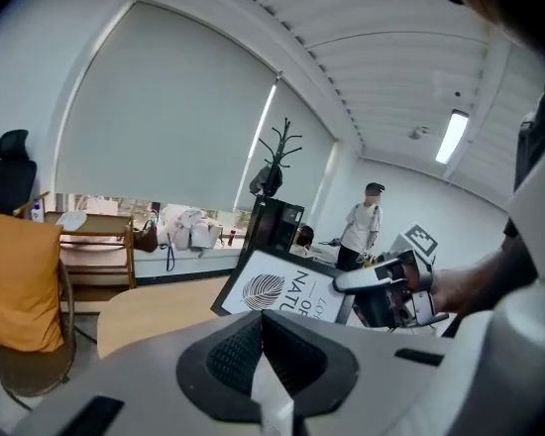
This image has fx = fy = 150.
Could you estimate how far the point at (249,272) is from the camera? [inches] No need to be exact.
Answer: About 9 in from the camera.
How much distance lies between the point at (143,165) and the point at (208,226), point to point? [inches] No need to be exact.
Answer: 32 in
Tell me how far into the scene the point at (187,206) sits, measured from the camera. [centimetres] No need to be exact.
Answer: 135 cm or so.
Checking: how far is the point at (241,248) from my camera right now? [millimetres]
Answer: Roughly 1720 mm from the viewpoint.
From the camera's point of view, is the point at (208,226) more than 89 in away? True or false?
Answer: false
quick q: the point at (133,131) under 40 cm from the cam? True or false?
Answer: false
